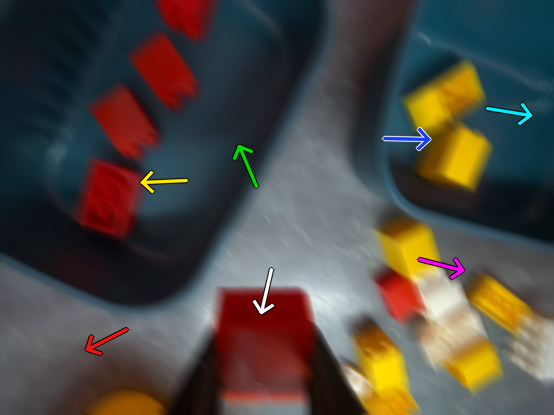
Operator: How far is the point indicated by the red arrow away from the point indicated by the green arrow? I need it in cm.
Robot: ~22.7 centimeters
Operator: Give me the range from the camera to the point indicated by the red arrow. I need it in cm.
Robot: ~20.8 centimeters
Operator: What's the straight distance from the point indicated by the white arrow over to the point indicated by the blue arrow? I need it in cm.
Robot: ~23.4 centimeters
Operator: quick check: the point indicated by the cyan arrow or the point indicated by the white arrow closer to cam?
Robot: the point indicated by the white arrow
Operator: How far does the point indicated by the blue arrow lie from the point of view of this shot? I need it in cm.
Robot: ~23.3 centimeters
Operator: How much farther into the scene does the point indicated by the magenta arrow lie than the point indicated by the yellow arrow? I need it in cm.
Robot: ~7.5 centimeters
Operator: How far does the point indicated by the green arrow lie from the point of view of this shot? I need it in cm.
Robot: ~20.0 centimeters
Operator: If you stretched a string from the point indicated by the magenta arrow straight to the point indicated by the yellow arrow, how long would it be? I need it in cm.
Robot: ~33.4 centimeters
